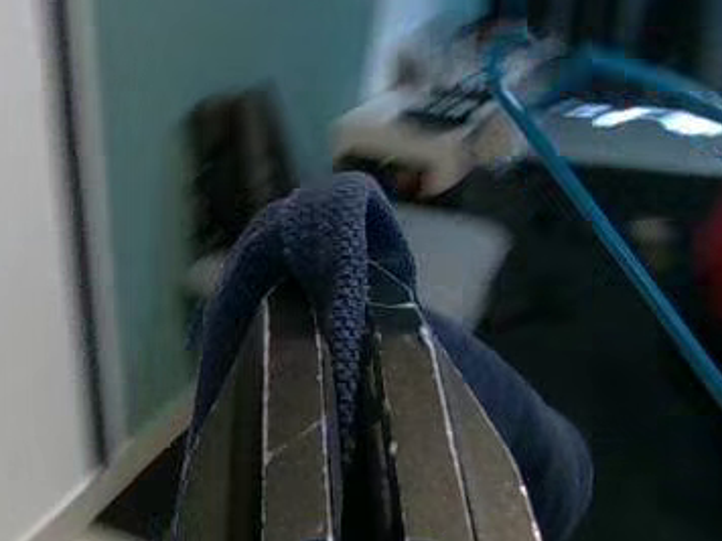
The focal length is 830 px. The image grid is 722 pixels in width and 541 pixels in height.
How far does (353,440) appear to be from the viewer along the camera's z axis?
0.271 feet

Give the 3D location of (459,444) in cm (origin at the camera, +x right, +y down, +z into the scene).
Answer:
(0.9, 1.6, 7.9)

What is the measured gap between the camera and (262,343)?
0.275 ft

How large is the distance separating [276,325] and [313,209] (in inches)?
0.66

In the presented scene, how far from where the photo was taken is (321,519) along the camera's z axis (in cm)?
6.9

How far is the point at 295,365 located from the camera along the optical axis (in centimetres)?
8.2

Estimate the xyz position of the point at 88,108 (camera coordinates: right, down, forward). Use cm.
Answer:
(-35.9, -21.2, 104.5)

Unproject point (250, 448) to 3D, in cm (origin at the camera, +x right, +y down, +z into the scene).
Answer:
(-1.0, 1.6, 7.4)

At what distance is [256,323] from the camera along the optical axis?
0.285ft

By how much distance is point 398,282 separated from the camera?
0.314 feet

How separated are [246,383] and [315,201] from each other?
0.086 feet

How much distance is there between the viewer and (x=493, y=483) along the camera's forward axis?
7.7 centimetres

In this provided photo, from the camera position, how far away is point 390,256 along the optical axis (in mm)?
105

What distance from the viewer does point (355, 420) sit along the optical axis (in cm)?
8.3
